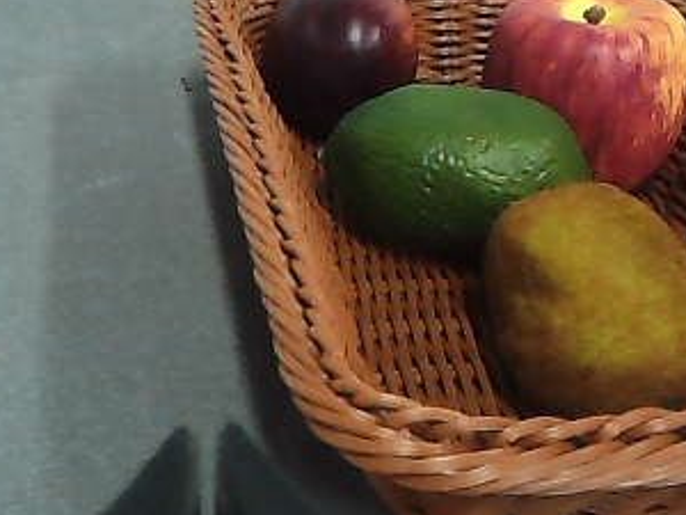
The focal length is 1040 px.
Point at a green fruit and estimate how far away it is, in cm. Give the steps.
Pixel: (428, 161)
Edges: (350, 223), (535, 101)
Apparent span = √((535 - 350)² + (223 - 101)²) = 222 px
Physical span ≈ 7.0 cm
Distance = focal length × physical span / apparent span = 1040 × 7.0 / 222 = 32.8 cm
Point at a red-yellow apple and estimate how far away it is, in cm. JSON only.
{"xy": [607, 56], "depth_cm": 34.1}
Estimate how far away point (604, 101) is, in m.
0.341
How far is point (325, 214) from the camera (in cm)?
36.3
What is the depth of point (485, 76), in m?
0.374
